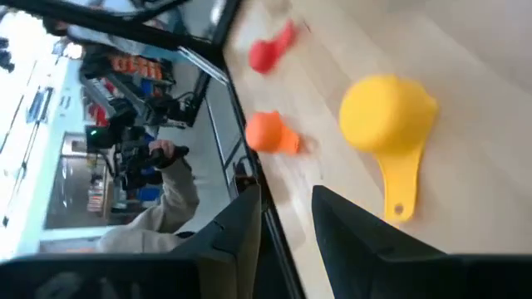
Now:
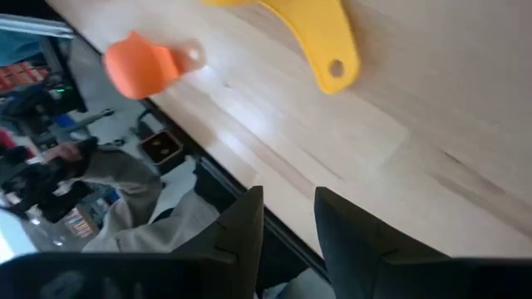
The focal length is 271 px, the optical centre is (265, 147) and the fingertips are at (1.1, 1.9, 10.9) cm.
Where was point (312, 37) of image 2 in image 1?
[392, 185]
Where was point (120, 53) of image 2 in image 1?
[264, 120]
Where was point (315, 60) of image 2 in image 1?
[388, 198]
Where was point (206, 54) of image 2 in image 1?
[320, 153]
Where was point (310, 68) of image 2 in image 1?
[383, 201]
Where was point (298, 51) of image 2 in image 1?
[380, 188]
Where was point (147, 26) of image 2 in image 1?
[288, 114]
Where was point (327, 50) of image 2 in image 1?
[398, 198]
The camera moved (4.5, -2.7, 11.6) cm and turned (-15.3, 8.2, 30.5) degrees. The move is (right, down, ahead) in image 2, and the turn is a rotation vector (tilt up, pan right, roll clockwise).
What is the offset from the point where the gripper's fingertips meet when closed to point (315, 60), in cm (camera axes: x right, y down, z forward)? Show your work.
Match in image 1: (388, 198)
Lens distortion: small, but there's too little parallax to triangulate reliably
Estimated depth: about 15.7 cm
Right of the camera = (x - centre x) * depth / focal length = (315 - 265) * 15.7 / 271 = 2.9 cm
Down from the camera = (y - centre y) * depth / focal length = (60 - 147) * 15.7 / 271 = -5.0 cm
From the fingertips = (right, down, depth) - fingertips = (2.9, -5.0, 15.7) - (1.1, 1.9, 10.9) = (1.8, -6.9, 4.8) cm
Would the fingertips close on that exact spot? no
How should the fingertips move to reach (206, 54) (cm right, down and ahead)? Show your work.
Match in image 1: (320, 153)
Lens distortion: small
With the camera's turn undone = (320, 153) rotated by (15.3, -8.2, -30.5) degrees = (260, 63)
Parallax in x = 260 - 206 = 54 px
Pixels from centre = 260 - 265 = -5 px
Depth = (focal length * move right - pixels from centre * move ahead) / parallax = (271 * 4.5 - (-5) * 11.6) / 54 = (1219.5 - (-58)) / 54 = 1277.5 / 54 = 23.7 cm
Right of the camera = (x - centre x) * depth / focal length = (206 - 265) * 23.7 / 271 = -5.2 cm
Down from the camera = (y - centre y) * depth / focal length = (54 - 147) * 23.7 / 271 = -8.1 cm
From the fingertips = (right, down, depth) - fingertips = (-5.2, -8.1, 23.7) - (1.1, 1.9, 10.9) = (-6.3, -10.0, 12.8) cm
Would the fingertips close on that exact spot? no
